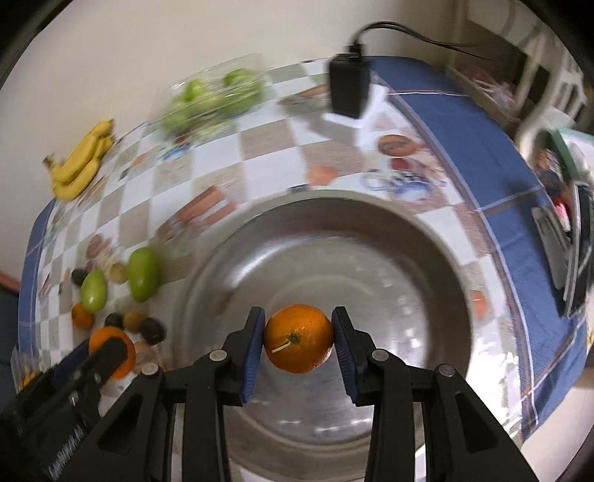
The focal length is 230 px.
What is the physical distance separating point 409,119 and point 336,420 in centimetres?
34.8

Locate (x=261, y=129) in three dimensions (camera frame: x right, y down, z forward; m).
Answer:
(-0.044, -0.160, 0.258)

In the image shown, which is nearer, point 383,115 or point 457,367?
point 457,367

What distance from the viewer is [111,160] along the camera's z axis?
318 millimetres

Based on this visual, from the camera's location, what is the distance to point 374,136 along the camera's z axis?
0.760 ft

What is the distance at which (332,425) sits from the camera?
0.14m

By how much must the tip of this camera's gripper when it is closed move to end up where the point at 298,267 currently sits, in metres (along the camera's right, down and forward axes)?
(0.001, -0.026, 0.059)

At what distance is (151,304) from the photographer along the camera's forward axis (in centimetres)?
19.8

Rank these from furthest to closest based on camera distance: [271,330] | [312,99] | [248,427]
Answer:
[312,99], [248,427], [271,330]

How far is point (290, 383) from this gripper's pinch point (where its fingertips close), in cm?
7.1

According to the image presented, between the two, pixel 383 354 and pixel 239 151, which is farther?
pixel 239 151

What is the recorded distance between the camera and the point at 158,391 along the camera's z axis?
5.4cm

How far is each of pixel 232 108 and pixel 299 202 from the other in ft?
0.67

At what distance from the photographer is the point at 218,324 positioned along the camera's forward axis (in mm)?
178

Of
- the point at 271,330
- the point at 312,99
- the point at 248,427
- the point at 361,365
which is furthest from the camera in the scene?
the point at 312,99

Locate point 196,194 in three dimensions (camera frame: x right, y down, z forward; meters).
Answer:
(-0.112, -0.069, 0.235)

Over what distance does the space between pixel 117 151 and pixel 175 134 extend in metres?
0.18

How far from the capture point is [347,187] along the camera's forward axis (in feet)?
0.69

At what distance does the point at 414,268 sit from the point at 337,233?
0.07 metres

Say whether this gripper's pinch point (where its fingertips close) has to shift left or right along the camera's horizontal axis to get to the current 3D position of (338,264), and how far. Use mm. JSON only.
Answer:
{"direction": "right", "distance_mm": 33}

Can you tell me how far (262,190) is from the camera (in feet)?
0.73

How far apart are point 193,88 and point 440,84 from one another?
44.2 centimetres

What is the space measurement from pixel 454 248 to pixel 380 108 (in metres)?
0.20

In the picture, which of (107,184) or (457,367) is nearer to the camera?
(457,367)

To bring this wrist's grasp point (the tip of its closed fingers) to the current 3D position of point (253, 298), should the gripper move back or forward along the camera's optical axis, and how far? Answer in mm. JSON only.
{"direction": "forward", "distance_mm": 55}

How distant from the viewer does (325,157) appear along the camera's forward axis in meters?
0.23

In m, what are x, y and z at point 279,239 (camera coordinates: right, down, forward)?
(-0.014, -0.013, 0.191)
